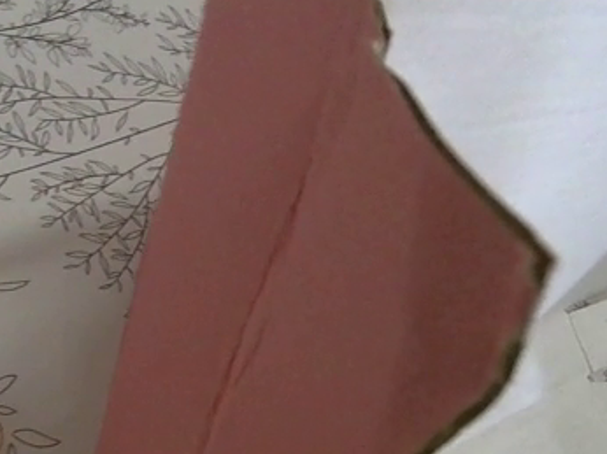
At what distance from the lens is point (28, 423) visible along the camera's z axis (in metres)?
0.145

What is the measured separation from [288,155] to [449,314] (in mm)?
27

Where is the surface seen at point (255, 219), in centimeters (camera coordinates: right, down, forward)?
(-0.5, -0.1, 7.6)

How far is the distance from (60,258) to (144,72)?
2.93 inches

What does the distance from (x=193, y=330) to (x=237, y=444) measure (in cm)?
2.0

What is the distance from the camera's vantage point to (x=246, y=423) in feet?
0.239

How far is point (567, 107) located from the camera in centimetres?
16.9

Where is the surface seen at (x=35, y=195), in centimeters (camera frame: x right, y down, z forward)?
(-7.1, -0.9, 17.5)

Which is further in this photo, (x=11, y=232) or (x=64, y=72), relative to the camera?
(x=64, y=72)

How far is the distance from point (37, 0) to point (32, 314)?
0.340 feet

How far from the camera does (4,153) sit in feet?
0.575

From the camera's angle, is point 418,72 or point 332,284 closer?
point 332,284

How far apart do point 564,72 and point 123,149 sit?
11.5cm

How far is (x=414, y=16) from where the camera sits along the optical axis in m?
0.124

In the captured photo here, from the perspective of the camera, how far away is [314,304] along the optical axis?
0.214ft

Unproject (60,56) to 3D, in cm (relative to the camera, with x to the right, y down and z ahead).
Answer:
(-7.2, -5.1, 20.1)

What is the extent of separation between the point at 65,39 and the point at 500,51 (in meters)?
0.129

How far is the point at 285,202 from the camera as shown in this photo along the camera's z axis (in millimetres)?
71

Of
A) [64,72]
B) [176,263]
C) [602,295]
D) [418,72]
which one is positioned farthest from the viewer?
[602,295]

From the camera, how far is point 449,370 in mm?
52

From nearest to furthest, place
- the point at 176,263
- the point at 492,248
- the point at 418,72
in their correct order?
1. the point at 492,248
2. the point at 176,263
3. the point at 418,72

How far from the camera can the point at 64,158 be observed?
0.185 m

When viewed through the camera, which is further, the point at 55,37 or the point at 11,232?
the point at 55,37
